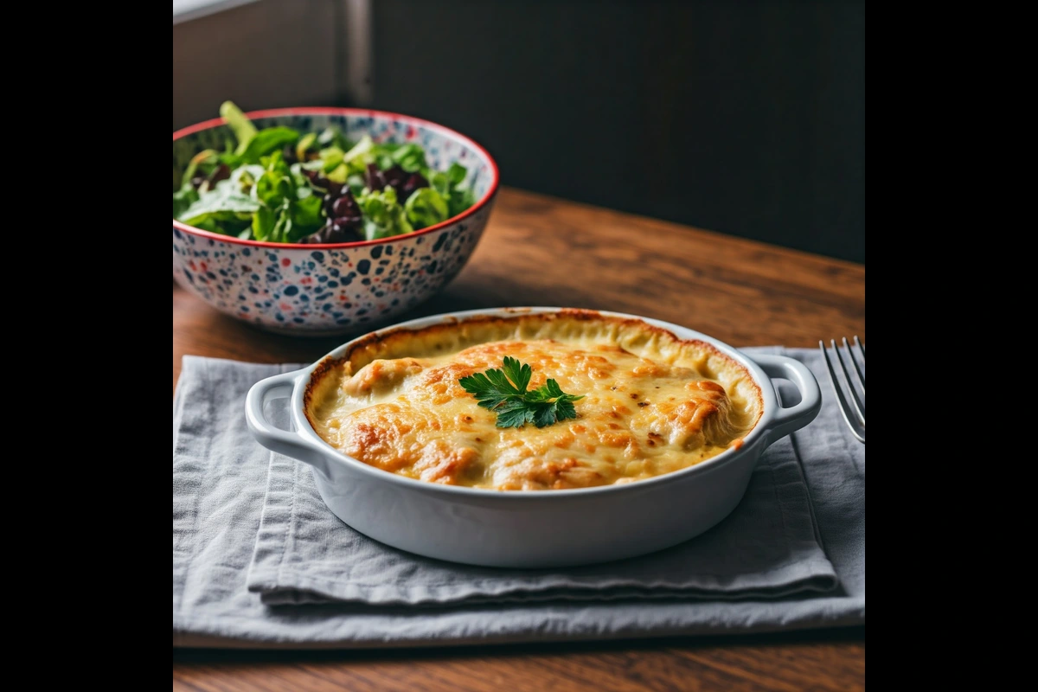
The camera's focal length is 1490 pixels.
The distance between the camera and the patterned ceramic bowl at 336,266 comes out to 868 millimeters.
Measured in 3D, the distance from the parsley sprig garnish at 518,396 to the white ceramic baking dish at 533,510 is 83 millimeters.
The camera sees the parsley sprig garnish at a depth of 740 millimeters.
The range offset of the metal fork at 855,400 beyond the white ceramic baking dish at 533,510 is 162 millimeters.
